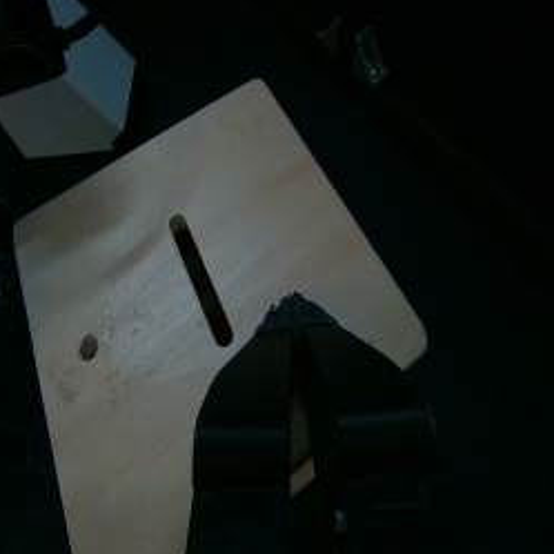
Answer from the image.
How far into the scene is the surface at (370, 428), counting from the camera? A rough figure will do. Roughly 3 inches from the viewpoint.
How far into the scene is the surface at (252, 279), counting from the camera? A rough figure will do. Roughly 6 inches from the viewpoint.
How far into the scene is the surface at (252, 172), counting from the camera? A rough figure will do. Roughly 7 inches from the viewpoint.
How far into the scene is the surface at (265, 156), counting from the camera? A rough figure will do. Roughly 7 inches from the viewpoint.
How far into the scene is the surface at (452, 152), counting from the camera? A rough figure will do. Roughly 11 inches from the viewpoint.
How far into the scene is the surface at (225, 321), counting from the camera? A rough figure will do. Roughly 6 inches from the viewpoint.
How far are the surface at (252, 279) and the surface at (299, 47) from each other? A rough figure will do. They're about 11 inches apart.
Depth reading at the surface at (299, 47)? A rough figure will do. Around 14 inches.
